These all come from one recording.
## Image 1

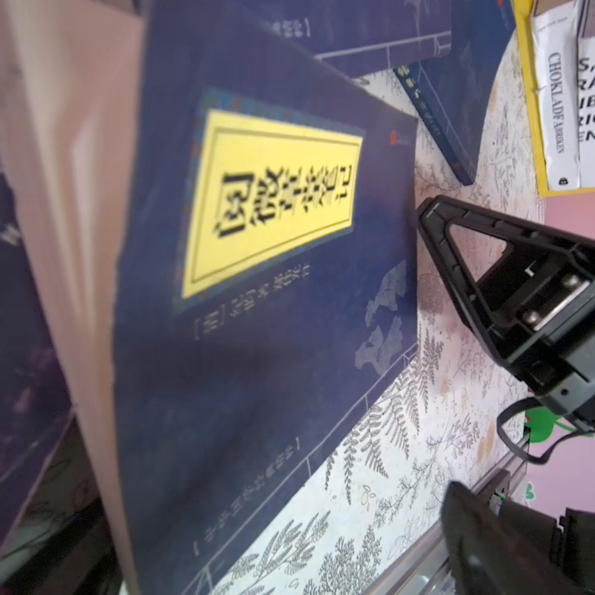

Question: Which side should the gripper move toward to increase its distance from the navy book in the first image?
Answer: left

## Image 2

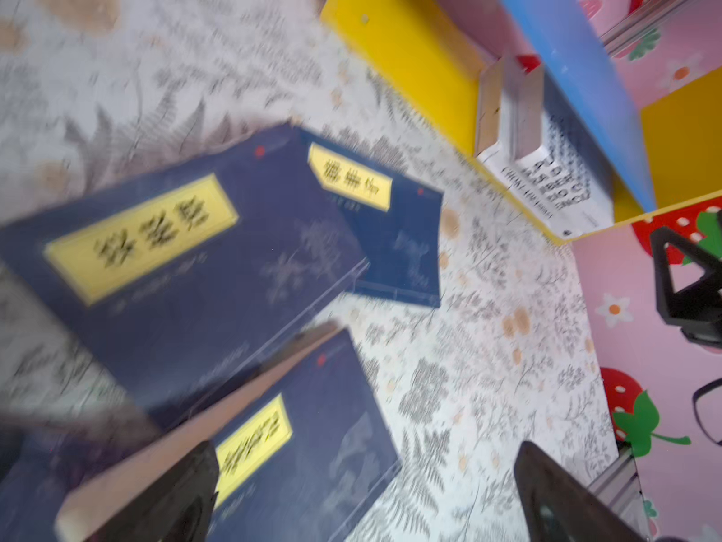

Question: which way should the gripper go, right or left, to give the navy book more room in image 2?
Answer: right

